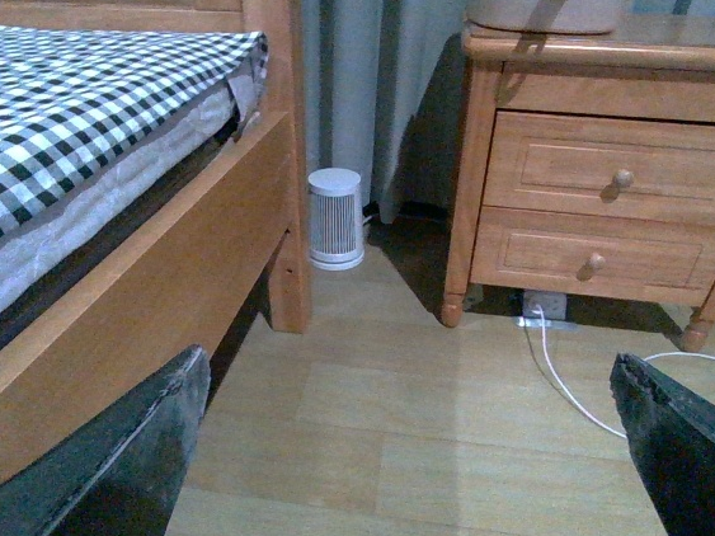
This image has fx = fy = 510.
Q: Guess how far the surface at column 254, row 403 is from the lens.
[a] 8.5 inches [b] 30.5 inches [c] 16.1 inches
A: b
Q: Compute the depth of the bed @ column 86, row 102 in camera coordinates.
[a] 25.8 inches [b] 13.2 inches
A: b
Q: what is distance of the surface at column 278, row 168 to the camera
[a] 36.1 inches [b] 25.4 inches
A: b
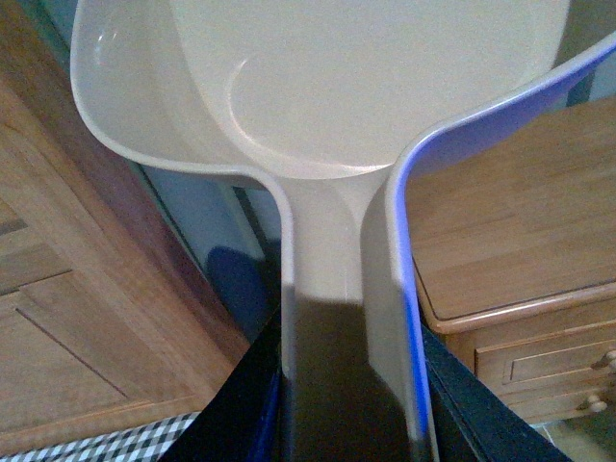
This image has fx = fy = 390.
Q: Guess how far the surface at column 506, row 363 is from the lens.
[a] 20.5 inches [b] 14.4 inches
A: a
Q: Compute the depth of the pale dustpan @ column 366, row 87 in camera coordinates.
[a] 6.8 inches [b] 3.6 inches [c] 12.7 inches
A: a
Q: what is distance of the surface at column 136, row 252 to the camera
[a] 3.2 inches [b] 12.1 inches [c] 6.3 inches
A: b
